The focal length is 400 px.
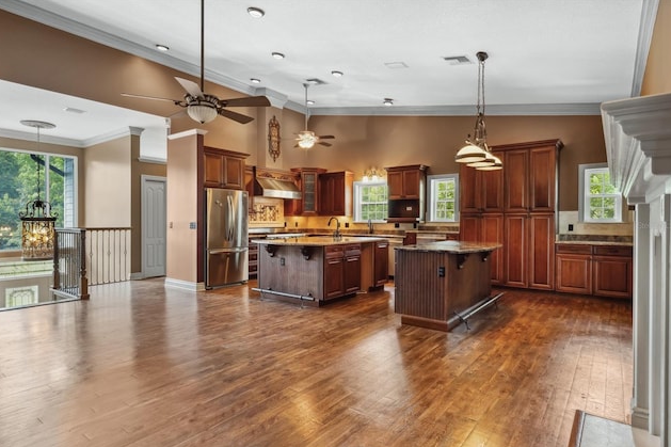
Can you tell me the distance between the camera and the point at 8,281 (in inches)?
307

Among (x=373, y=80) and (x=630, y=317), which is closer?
(x=630, y=317)

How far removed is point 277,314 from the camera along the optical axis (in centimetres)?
513

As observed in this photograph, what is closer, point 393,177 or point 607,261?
point 607,261

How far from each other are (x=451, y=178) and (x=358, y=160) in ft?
7.15

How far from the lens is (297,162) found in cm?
942

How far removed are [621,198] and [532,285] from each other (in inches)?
79.0

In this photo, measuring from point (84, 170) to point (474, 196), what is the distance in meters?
9.04

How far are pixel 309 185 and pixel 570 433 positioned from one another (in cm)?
753

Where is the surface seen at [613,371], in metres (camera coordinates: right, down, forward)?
(2.28, 1.22, 3.26)

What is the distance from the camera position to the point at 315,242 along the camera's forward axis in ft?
18.2

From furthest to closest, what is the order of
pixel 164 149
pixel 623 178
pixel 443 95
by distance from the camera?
pixel 164 149 → pixel 443 95 → pixel 623 178

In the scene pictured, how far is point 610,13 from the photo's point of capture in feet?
13.0

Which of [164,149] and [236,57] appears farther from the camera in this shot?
[164,149]

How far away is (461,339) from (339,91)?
18.0 feet

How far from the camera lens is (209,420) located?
7.89ft

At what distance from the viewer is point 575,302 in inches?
236

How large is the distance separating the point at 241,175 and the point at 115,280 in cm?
328

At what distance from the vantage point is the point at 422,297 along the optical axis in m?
4.49

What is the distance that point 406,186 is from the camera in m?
8.20

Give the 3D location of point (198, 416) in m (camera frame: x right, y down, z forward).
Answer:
(-0.85, 1.20, 2.46)

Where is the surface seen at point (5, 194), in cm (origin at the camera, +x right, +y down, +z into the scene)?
(-776, -68, 931)

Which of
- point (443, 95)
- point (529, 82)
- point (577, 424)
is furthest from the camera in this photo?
point (443, 95)
